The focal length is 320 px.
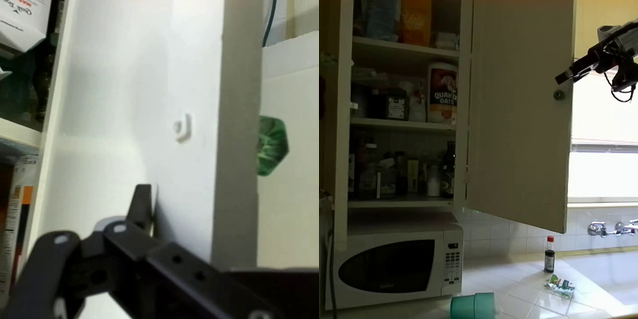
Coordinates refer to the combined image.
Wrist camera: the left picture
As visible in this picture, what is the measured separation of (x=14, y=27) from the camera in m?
0.46

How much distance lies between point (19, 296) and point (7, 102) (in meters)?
0.55

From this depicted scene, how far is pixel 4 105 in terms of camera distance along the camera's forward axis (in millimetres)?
567

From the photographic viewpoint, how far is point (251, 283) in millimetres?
89

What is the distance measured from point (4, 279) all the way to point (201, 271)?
21.06 inches

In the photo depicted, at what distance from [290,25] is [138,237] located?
2.944 ft

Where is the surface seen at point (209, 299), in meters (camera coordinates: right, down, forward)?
(0.011, 0.032, 0.073)

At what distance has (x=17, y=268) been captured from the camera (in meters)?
0.52

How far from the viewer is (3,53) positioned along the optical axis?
49.1cm

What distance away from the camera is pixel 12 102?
572 millimetres

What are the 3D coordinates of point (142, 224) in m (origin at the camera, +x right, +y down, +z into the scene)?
(-0.006, 0.026, 0.127)

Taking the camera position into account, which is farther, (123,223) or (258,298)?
(123,223)

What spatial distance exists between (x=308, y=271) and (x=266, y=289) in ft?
0.05

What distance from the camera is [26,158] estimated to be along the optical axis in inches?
21.98

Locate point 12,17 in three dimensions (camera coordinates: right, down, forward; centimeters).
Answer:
(-19.7, -19.1, 44.9)

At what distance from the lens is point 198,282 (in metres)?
0.08

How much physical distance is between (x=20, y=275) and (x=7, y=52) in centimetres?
48.0

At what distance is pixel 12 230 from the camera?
0.54 metres

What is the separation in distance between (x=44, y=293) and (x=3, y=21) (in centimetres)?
45.5

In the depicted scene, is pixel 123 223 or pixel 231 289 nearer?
pixel 231 289
